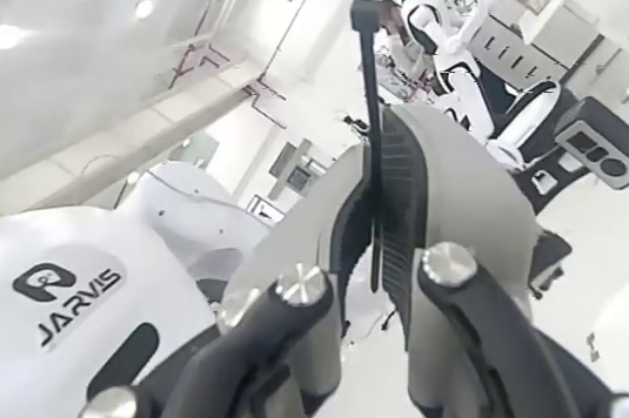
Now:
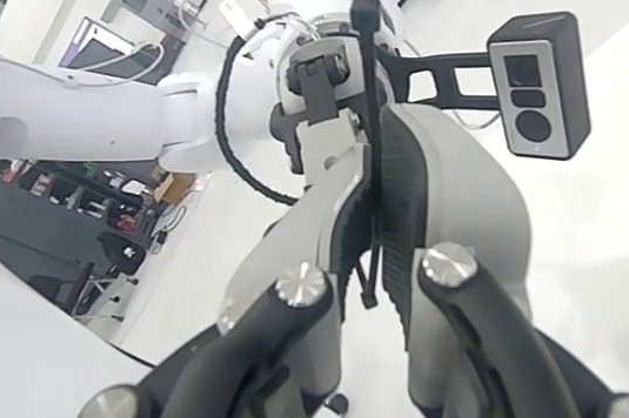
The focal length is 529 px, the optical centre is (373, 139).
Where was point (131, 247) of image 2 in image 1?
out of view
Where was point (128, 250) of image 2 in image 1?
out of view
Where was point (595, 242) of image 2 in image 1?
out of view
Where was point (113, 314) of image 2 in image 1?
out of view
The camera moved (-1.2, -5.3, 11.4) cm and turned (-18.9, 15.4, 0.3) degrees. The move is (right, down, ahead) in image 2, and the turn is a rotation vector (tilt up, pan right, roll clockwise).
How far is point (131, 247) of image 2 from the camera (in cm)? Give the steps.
In image 1: out of view, so can't triangulate
Depth by eye ≈ 471.0 cm
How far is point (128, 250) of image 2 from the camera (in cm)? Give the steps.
In image 1: out of view, so can't triangulate
Depth by eye ≈ 470.9 cm
